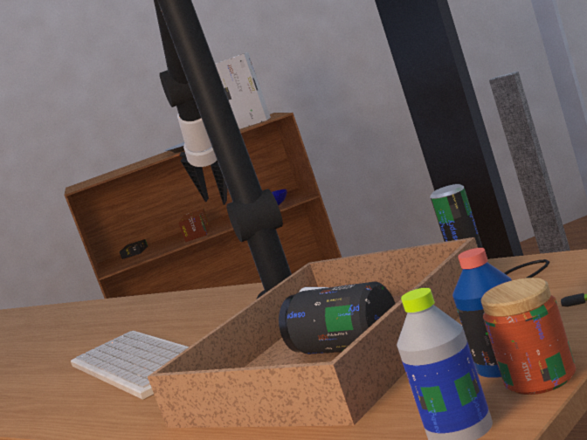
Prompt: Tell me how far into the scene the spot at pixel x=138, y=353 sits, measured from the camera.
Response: 1.53 m.

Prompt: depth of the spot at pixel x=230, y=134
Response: 1.50 m.

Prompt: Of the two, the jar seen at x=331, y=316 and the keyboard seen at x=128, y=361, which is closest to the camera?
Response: The jar.

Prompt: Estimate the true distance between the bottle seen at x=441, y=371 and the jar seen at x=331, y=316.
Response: 0.33 m.

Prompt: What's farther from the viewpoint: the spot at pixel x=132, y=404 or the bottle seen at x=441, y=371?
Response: The spot at pixel x=132, y=404.

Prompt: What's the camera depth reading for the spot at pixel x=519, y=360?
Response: 0.94 m.

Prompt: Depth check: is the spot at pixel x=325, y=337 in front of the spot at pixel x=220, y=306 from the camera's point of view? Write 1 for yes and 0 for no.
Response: 1

